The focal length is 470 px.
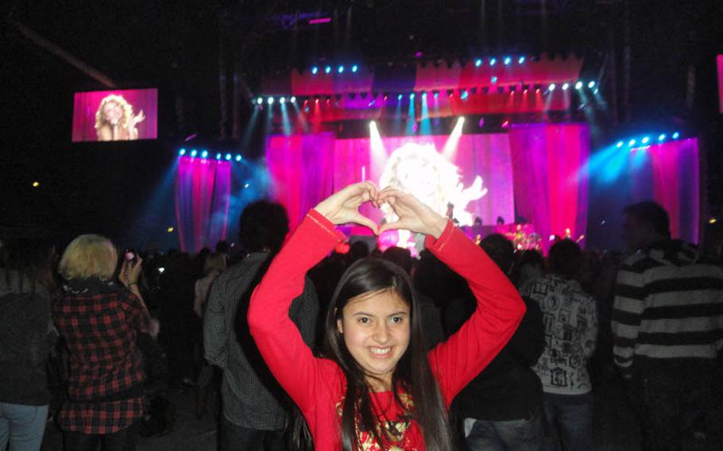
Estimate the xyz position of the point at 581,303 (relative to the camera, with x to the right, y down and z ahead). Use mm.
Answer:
(1388, 493, 2938)

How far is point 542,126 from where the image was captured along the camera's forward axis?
12.5 metres

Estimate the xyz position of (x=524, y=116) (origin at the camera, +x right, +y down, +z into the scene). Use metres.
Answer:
(4.34, -2.90, 12.40)

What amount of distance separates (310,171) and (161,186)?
4.49 meters

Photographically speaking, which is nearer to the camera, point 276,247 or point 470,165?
point 276,247

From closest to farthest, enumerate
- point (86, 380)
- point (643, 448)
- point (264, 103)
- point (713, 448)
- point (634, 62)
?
point (86, 380) < point (643, 448) < point (713, 448) < point (634, 62) < point (264, 103)

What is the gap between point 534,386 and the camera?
99.2 inches

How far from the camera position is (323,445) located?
1371 mm

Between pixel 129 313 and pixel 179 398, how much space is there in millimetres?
3722

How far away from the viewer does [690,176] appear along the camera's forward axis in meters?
10.7

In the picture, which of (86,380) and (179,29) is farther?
(179,29)

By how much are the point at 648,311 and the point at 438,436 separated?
6.91 feet

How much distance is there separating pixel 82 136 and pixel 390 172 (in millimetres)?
8174

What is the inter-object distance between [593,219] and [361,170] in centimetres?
771

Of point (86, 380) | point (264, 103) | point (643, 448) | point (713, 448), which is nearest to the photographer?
point (86, 380)

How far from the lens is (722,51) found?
30.9 ft

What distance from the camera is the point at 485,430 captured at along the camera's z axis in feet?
8.41

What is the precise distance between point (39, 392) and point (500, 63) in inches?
416

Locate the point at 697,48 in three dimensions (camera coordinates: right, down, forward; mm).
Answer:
(6907, -3637, 9602)

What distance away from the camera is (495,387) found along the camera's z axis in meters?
2.46

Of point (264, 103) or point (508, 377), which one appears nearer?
point (508, 377)

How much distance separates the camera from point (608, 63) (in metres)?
10.2

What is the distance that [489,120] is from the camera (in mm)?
12859
